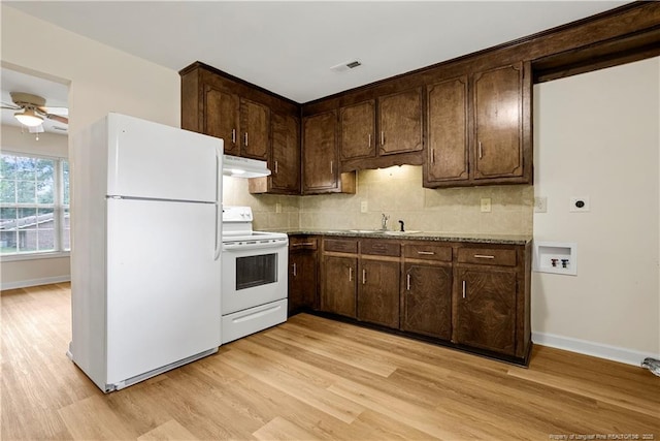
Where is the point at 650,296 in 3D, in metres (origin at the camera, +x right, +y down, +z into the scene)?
(2.29, 0.54, 2.30)

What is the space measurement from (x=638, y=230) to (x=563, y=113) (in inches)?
40.7

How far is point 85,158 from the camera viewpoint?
2.15m

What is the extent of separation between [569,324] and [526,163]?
4.40ft

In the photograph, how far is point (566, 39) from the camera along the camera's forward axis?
2330mm

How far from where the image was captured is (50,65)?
7.50 feet

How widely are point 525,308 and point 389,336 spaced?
1.11 metres

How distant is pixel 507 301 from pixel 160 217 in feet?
8.13

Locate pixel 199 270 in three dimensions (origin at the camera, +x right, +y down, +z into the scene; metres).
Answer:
(-0.94, 0.36, 2.32)

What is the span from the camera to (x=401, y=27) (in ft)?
7.66

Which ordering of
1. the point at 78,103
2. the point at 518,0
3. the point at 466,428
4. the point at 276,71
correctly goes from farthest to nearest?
the point at 276,71, the point at 78,103, the point at 518,0, the point at 466,428

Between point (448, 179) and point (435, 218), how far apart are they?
511mm

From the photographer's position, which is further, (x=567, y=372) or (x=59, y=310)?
(x=59, y=310)

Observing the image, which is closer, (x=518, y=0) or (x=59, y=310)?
(x=518, y=0)

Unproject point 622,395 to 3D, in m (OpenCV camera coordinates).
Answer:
(1.74, 1.04, 1.92)

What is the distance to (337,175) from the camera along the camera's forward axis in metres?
3.63

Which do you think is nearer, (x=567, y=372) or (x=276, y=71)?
(x=567, y=372)

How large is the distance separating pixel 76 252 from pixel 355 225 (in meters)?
2.60

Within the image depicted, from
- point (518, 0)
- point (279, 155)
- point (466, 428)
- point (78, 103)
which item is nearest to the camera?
point (466, 428)

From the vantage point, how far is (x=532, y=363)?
235 centimetres

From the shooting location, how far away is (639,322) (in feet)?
7.64

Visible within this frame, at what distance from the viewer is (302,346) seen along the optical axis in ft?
8.67

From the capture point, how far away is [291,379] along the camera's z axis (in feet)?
6.91
